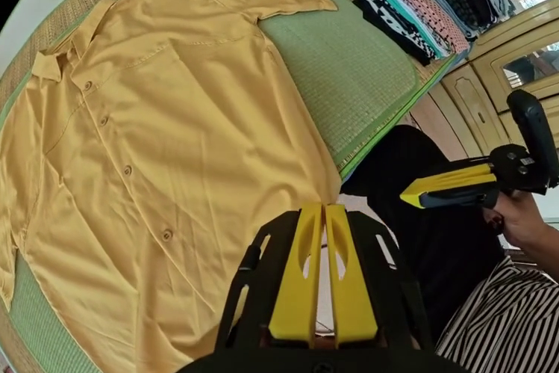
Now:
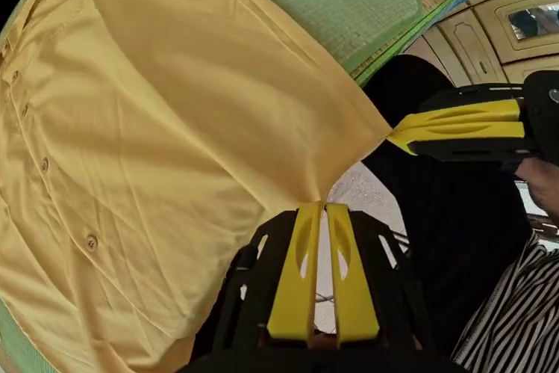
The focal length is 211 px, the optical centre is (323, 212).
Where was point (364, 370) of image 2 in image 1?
on the gripper
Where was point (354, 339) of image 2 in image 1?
on the gripper
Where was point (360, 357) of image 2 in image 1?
on the gripper
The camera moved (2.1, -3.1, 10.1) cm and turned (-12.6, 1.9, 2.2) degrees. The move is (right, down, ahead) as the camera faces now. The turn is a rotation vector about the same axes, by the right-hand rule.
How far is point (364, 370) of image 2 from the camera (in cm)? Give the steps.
Match in image 1: it moves with the camera, so can't triangulate
Depth by eye ≈ 4.7 cm
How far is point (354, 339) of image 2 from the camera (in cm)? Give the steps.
Match in image 1: it moves with the camera, so can't triangulate
Depth by eye ≈ 6.1 cm
